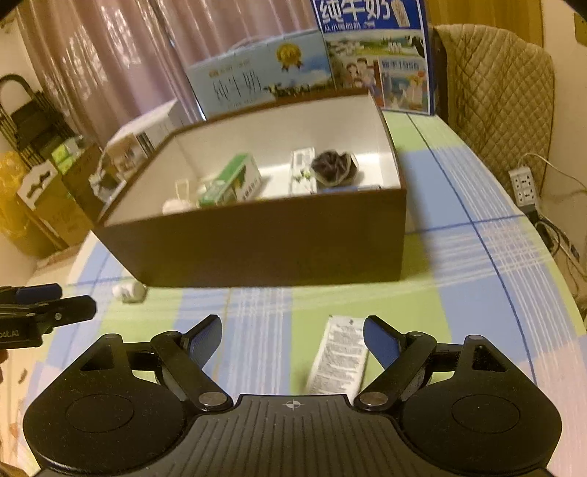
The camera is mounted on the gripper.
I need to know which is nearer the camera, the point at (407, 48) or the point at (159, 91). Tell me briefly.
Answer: The point at (407, 48) is closer to the camera.
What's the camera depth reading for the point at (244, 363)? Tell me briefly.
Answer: Looks like 0.249 m.
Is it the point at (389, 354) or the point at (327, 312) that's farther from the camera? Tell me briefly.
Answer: Probably the point at (327, 312).
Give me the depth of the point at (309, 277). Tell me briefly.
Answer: I'd estimate 0.276 m.
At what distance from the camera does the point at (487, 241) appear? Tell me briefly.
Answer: 0.259 m from the camera.
